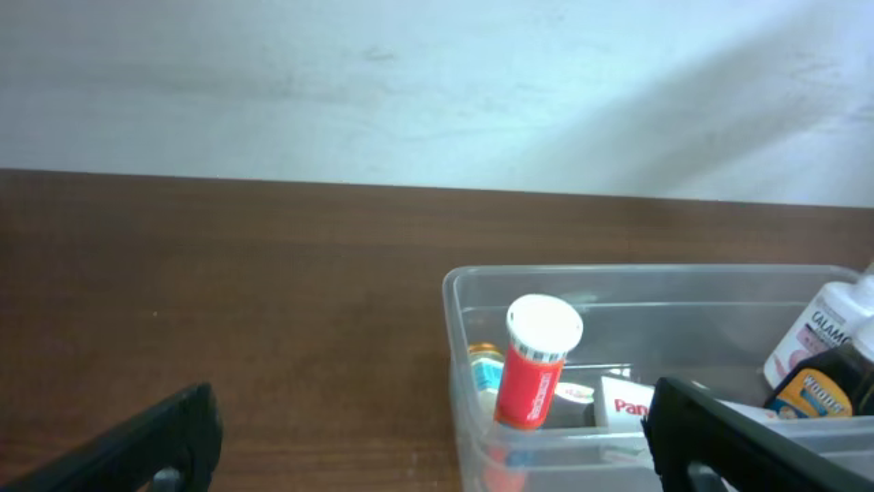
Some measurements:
<question>Estimate the straight-line distance from the gripper tips to the bottle @ [839, 309]. In centimeters, please. Just the number.</question>
<answer>35</answer>
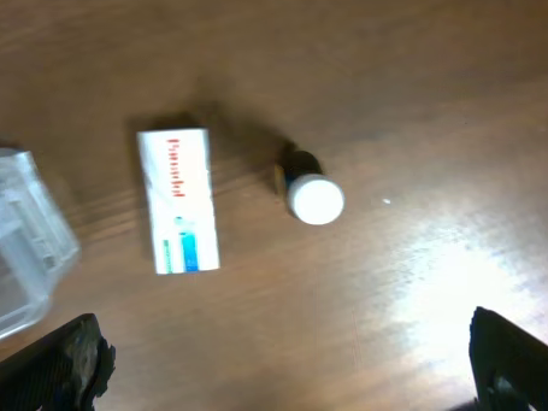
<question>Estimate the straight-line distance from the gripper tips to the small bottle @ [313, 194]. In centimeters, please. Just the number.</question>
<answer>15</answer>
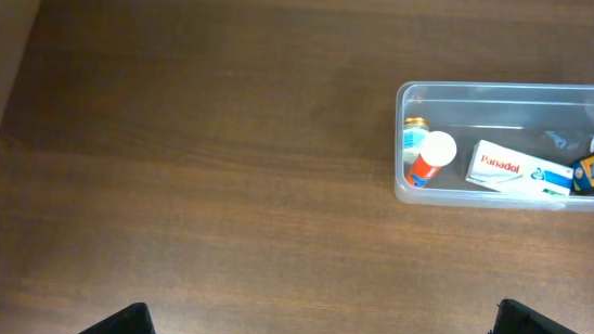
<question>Estimate the straight-line distance from the gripper tips to the small bottle @ [438, 148]. In centimeters, please. Just the number.</question>
<answer>28</answer>
